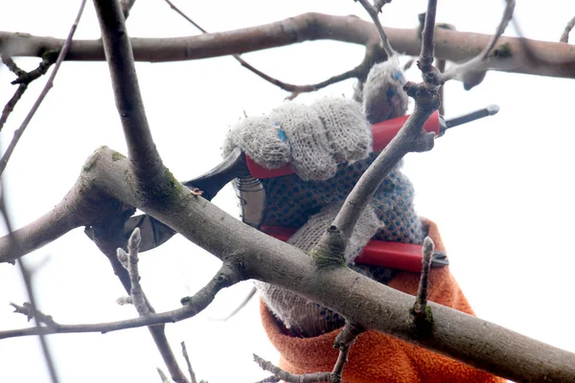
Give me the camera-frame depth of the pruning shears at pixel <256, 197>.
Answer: 474 millimetres.
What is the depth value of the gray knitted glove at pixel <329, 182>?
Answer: 484 millimetres.
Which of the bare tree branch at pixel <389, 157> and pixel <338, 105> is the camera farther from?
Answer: Pixel <338, 105>.
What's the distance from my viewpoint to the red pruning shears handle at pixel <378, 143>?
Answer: 471 millimetres.
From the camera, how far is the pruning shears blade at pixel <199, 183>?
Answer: 446 millimetres.
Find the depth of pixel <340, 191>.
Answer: 486 millimetres.
